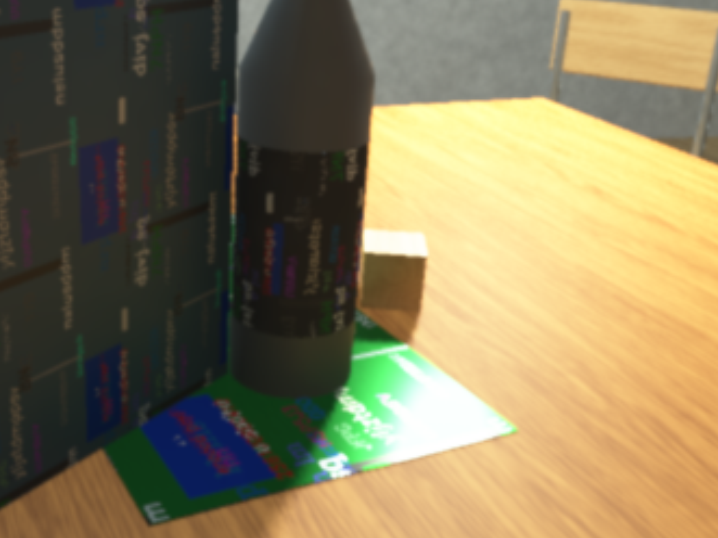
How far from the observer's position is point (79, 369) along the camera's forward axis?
486mm

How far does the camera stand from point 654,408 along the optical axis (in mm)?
616

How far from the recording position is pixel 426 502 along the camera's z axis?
0.506m

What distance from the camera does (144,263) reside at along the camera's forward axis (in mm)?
508

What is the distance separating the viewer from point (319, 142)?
52.8 centimetres

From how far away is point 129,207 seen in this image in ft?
1.597

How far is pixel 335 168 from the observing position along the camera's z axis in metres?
0.537

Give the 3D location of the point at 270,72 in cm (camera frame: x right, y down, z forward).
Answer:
(-4.7, -10.3, 51.9)

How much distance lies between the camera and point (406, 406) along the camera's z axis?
590 mm

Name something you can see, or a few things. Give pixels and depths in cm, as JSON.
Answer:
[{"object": "bottle", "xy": [302, 155], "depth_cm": 52.9}, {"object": "box", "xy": [44, 150], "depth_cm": 42.8}, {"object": "cube", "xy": [393, 270], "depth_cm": 70.3}]

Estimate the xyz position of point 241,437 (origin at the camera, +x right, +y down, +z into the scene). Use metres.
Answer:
(-0.064, 0.092, 0.543)
